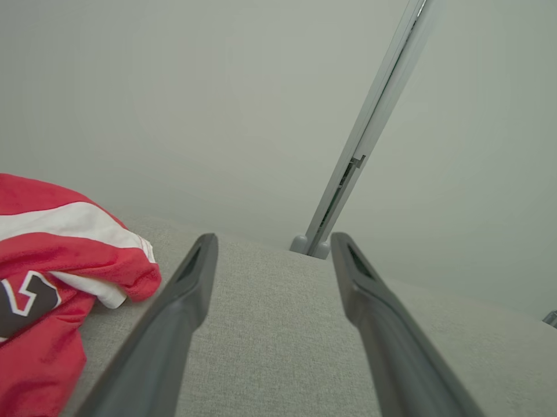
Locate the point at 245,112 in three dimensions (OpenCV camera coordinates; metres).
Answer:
(-0.074, -0.215, 0.634)

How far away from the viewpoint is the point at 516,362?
1.218 feet

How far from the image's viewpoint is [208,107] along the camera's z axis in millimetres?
625

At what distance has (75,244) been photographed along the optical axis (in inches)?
8.00

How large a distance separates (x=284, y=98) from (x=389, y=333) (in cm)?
62.2

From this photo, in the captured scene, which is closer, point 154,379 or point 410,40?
point 154,379

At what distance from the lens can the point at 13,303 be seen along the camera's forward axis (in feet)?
0.521

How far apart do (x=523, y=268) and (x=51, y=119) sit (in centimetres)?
133.8

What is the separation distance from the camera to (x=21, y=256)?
17.2 centimetres

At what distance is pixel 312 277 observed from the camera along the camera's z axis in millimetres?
393

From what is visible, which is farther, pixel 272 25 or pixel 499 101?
pixel 499 101

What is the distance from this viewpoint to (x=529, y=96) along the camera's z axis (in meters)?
0.642

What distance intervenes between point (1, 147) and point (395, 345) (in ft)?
2.935

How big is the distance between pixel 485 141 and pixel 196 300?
32.70 inches

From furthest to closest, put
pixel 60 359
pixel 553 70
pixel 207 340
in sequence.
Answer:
pixel 553 70, pixel 207 340, pixel 60 359

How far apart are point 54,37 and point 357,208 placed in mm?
774

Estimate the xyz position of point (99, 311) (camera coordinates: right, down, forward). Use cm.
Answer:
(-14.6, 8.5, 23.2)

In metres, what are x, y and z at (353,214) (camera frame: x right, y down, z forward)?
(0.199, 0.015, 0.758)

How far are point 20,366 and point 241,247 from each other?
0.917 feet

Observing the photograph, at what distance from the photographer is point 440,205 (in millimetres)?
756

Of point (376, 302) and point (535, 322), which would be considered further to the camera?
point (535, 322)

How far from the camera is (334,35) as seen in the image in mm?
575

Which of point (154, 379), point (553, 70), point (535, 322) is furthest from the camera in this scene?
point (553, 70)
